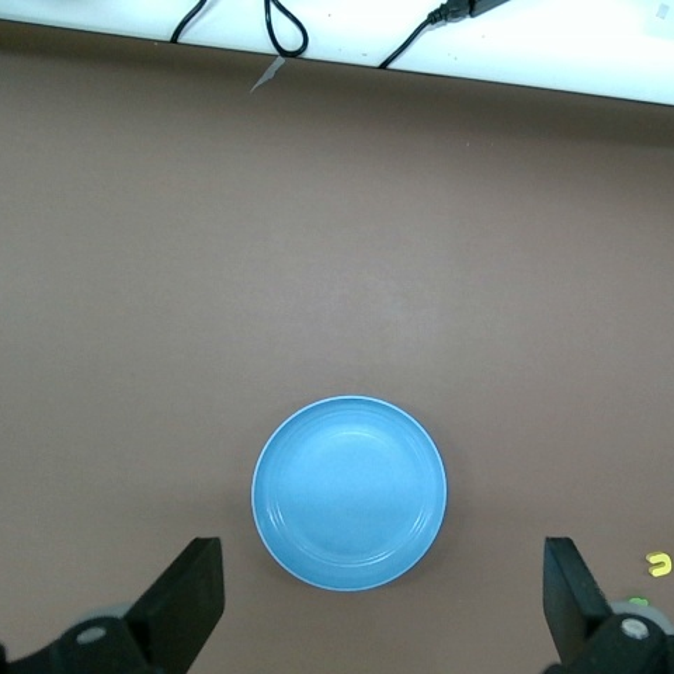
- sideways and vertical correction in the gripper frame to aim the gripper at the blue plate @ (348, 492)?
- left: 6.4 centimetres; down: 13.0 centimetres
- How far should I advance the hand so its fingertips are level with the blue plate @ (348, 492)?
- about 39.7 centimetres
